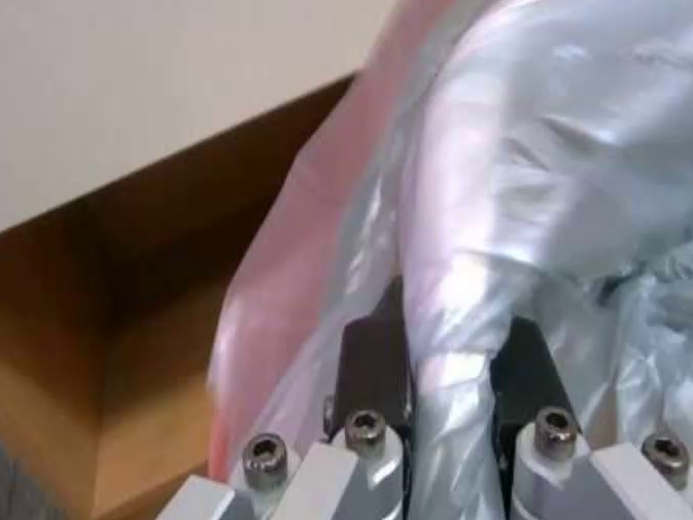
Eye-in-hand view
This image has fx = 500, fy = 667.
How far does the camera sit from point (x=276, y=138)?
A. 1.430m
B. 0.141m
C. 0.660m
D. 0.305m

C

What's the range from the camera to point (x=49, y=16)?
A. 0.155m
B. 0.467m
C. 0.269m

C

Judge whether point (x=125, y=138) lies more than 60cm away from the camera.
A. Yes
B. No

B

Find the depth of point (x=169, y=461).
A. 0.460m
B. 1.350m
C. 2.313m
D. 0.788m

A

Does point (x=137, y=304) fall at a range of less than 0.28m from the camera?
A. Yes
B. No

B

